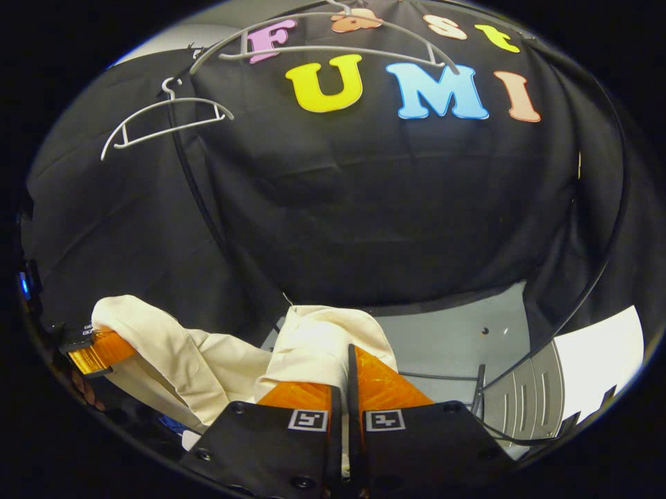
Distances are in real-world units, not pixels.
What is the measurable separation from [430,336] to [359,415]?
1.22 meters

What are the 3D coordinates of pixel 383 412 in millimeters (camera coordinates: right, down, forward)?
(18, 69, 60)

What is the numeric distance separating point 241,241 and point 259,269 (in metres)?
0.22

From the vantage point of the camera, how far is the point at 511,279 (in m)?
1.01

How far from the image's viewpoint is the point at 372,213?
0.94m

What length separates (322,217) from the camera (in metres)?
0.99

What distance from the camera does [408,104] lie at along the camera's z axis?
618mm

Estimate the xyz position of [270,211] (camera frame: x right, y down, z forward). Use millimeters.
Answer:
(-295, -207, 1010)

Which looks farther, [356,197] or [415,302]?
[415,302]

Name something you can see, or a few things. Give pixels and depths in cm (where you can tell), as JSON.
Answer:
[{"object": "slatted hamper", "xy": [534, 398]}, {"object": "garment", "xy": [316, 333]}, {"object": "grey floor", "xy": [454, 339], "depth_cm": 97.6}]

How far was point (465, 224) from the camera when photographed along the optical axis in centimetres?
87.5

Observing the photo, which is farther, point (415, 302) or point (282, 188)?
point (415, 302)

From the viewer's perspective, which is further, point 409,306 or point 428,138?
point 409,306

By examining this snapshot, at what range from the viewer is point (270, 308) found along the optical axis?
1.33 meters

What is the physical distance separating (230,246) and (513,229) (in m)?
1.48

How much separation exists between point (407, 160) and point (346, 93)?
15.32 inches

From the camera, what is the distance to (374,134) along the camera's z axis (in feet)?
2.40

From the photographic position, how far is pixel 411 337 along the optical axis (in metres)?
1.09
